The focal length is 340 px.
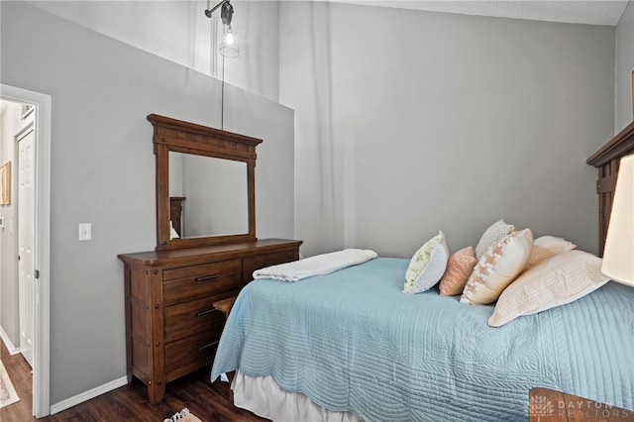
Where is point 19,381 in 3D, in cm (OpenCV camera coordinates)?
(-204, 117, 231)

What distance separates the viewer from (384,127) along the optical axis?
3.24 m

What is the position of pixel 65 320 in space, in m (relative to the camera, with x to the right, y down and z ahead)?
(-1.53, 0.67, 2.06)

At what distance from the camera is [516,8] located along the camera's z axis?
2.40m

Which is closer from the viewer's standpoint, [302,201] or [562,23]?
[562,23]

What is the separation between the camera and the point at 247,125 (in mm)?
3330

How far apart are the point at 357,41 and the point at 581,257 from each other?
2.87 meters

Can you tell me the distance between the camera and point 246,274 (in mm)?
2619

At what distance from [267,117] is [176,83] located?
105cm

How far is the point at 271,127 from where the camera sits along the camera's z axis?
142 inches

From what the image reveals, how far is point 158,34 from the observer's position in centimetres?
281

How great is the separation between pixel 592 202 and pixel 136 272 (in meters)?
3.10

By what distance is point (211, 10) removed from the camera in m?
2.99

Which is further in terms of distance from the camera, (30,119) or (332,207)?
(332,207)

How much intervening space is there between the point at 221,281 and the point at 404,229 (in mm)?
1688

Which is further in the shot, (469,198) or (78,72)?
(469,198)

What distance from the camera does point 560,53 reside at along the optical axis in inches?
94.9

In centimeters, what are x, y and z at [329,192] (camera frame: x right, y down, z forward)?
(13, -20, 359)

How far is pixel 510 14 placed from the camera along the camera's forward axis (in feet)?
8.23

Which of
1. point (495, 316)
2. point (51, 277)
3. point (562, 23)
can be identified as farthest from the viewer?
point (562, 23)

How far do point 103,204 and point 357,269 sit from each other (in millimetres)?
1761

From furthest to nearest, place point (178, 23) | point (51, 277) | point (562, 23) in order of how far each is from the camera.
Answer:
point (178, 23), point (562, 23), point (51, 277)

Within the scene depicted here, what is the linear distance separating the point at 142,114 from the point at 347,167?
1.90 metres
